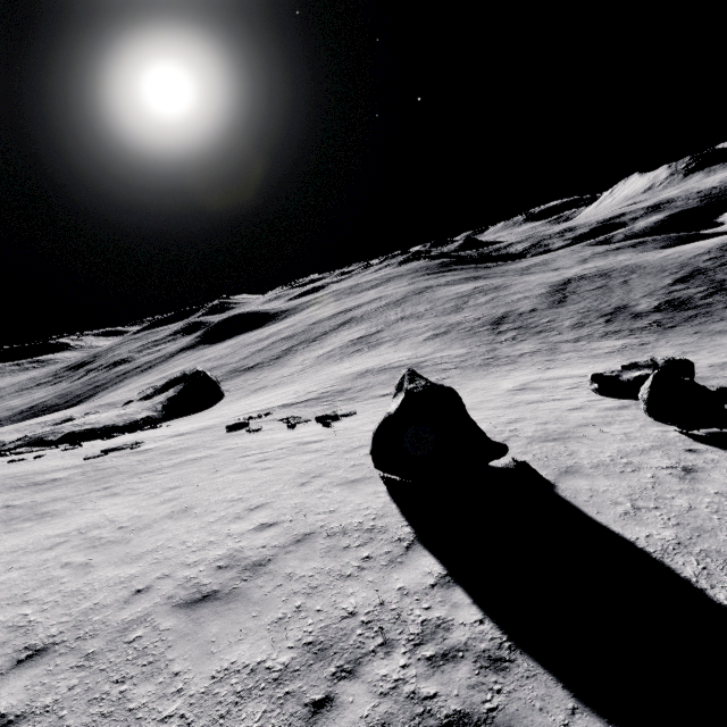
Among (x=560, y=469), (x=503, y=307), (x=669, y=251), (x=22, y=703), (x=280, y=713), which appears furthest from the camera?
(x=669, y=251)

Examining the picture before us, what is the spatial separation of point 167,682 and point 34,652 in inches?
99.5

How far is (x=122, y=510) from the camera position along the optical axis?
32.7 feet

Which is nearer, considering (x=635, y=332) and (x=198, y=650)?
(x=198, y=650)

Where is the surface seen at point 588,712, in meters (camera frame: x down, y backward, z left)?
(3.34, -3.48, -2.16)

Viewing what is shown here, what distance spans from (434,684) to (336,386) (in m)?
25.6

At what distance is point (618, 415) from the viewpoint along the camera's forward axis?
12164 millimetres

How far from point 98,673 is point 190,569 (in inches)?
74.0

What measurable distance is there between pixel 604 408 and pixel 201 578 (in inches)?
541

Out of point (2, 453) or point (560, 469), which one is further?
point (2, 453)

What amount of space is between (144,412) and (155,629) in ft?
135

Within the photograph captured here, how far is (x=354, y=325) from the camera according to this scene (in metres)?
73.6

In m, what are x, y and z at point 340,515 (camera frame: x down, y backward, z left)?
(3.17, -7.61, 0.49)

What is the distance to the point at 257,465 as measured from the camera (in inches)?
470

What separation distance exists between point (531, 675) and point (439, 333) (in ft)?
140

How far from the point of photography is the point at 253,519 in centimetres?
806

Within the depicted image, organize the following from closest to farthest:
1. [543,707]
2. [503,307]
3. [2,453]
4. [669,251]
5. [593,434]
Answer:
[543,707] < [593,434] < [2,453] < [503,307] < [669,251]

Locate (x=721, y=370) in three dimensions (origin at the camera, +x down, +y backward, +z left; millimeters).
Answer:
(354, -17406, -17161)

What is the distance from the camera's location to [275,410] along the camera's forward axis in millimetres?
25312

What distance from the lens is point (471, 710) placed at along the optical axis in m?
3.65

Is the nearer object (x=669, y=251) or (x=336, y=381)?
(x=336, y=381)

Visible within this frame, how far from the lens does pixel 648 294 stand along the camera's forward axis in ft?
125

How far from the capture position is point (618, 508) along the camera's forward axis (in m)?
6.40
